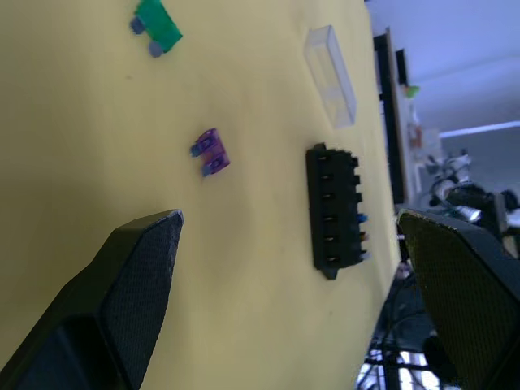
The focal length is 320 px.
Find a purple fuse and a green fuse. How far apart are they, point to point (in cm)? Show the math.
Purple fuse: pixel (208, 146), depth ≈ 14.0 cm
Green fuse: pixel (152, 19), depth ≈ 11.9 cm
Difference across the image ≈ 4.8 cm
Depth difference = 14.0 − 11.9 = 2.1 cm
Total distance = √(difference across the image² + depth difference²) = √(4.8² + 2.1²) = 5.2 cm
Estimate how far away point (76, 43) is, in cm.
9.7
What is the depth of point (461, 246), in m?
0.070
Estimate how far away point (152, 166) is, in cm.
11.6
